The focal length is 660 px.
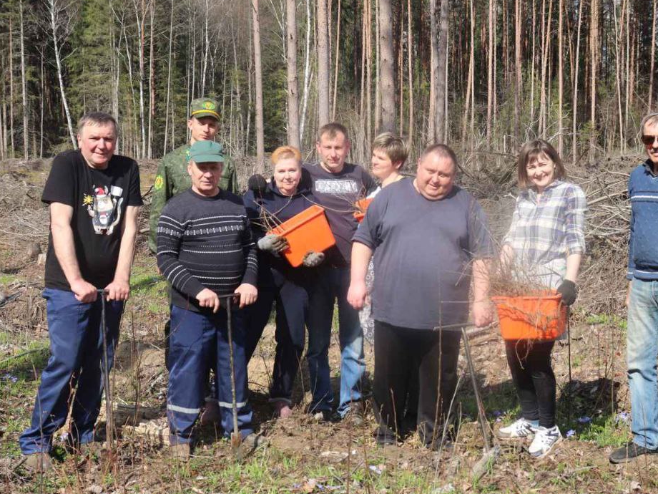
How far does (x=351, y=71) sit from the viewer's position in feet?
110

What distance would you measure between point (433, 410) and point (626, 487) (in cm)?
111

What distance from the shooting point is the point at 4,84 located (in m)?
33.7

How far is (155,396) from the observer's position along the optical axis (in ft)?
17.1

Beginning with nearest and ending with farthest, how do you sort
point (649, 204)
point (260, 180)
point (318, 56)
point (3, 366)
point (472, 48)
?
point (649, 204), point (260, 180), point (3, 366), point (318, 56), point (472, 48)

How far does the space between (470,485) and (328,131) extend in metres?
2.33

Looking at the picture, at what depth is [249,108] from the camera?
38091mm

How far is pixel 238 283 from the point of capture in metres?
3.91

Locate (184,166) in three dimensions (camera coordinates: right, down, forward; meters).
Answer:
(-0.93, -0.52, 4.31)

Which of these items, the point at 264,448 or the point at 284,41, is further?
the point at 284,41

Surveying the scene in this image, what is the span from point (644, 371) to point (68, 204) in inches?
129

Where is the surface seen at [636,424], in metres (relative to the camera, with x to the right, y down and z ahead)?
(1.75, 1.02, 3.63)

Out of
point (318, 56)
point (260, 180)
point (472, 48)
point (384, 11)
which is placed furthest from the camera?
point (472, 48)

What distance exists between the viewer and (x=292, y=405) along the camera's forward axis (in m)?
4.81

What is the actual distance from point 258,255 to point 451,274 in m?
1.27

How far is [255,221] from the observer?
422 centimetres

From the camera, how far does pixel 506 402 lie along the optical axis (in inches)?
193

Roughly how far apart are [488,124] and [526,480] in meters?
19.3

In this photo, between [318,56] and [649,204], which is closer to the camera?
[649,204]

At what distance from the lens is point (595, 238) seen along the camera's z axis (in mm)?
7221

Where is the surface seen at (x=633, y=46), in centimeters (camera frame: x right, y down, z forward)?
(1459, -963, 3055)

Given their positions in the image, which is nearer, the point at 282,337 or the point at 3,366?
the point at 282,337

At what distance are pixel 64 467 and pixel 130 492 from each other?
0.41 m
